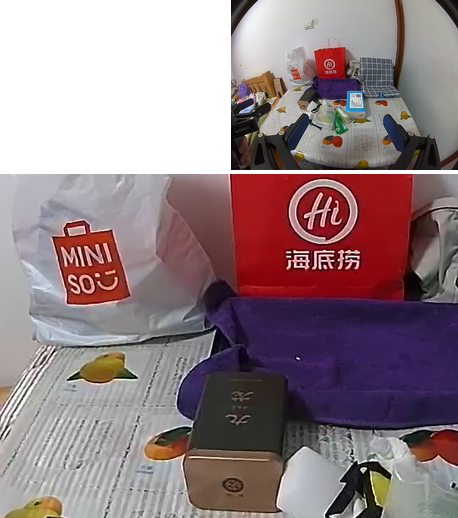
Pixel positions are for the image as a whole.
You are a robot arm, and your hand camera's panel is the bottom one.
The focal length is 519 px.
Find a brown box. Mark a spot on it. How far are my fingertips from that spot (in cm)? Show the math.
Where the fingertips would meet: at (302, 510), depth ≈ 13.1 cm
Brown box: at (235, 447), depth ≈ 41.3 cm
Forward = object depth − fingertip depth = 41.3 − 13.1 = 28.2 cm
Right of the fingertips ≈ -5.4 cm
Down from the fingertips ≈ 2.4 cm
Distance = √(forward² + right² + down²) = √(28.2² + (-5.4)² + 2.4²) = 28.8 cm
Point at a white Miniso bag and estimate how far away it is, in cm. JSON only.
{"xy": [101, 244], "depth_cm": 54.2}
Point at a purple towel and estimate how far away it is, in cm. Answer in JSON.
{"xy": [354, 363], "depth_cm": 62.0}
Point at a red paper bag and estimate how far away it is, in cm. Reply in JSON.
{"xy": [320, 210], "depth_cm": 62.4}
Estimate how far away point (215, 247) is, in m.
0.765
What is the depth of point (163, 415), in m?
0.541
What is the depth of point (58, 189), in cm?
50.1
